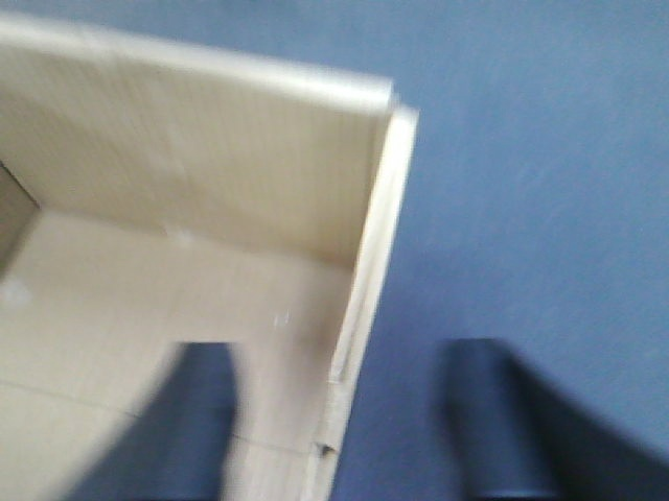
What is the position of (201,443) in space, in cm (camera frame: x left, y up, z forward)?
(2.0, -3.1, 7.7)

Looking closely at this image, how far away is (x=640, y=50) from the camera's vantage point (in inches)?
21.97

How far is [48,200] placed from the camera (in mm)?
427

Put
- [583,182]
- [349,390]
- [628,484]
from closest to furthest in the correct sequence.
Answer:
[628,484]
[349,390]
[583,182]

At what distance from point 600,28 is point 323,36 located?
304mm

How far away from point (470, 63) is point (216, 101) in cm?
37.0

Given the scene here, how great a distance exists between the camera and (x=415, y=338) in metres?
0.40

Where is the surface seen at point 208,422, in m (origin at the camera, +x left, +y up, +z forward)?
(0.020, -0.030, 0.081)

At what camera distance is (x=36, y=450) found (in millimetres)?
346

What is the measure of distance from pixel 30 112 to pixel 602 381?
429 mm

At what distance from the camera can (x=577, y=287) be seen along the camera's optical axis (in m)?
0.43

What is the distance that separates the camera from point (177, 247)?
1.396 ft

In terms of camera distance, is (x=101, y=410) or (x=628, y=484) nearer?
(x=628, y=484)

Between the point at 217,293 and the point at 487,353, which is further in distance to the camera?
the point at 217,293

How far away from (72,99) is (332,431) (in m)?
0.24

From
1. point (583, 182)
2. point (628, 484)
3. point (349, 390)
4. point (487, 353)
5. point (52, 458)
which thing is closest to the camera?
point (628, 484)

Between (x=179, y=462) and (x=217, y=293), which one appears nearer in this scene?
(x=179, y=462)

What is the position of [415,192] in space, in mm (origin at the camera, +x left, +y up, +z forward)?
(-73, 36, 469)

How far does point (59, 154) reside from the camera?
0.35m

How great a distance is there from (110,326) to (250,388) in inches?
4.69

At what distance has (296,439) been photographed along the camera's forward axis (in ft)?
1.16

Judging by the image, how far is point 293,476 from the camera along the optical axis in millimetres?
342

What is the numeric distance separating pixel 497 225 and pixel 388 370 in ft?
0.53
